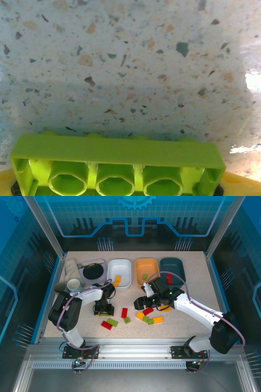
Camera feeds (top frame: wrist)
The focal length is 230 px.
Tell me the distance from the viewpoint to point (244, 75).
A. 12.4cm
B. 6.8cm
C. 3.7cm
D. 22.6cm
B.
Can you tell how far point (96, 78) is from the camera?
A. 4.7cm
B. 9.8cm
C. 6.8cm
C.
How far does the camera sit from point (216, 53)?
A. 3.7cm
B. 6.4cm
B.
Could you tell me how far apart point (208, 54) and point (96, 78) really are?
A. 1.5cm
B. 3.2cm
B.
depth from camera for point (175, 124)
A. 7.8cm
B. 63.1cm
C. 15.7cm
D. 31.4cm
A.
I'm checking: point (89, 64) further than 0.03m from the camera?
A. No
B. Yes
B.
